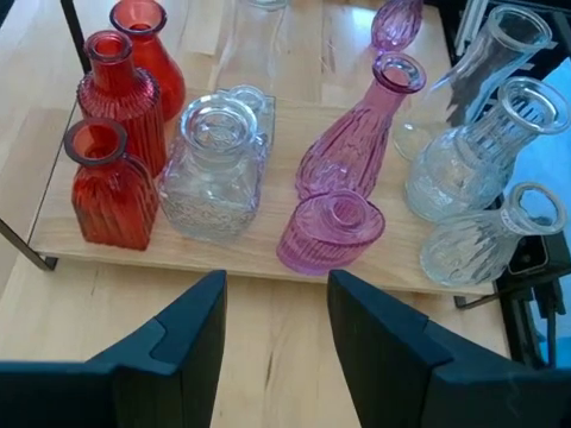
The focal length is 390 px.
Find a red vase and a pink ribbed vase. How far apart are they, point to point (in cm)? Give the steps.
Red vase: pixel (119, 89), depth ~ 26.0 cm
Pink ribbed vase: pixel (396, 24), depth ~ 49.4 cm
Offset in the image plane ~ 32.8 cm
Depth offset = 49.4 - 26.0 = 23.4 cm
Total distance = sqrt(offset in the image plane**2 + depth offset**2) = sqrt(32.8**2 + 23.4**2) = 40.3 cm
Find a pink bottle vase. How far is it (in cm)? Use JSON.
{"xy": [336, 226], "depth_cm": 27.0}
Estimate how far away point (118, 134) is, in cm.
23.5
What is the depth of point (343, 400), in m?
0.330
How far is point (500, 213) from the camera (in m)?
0.273
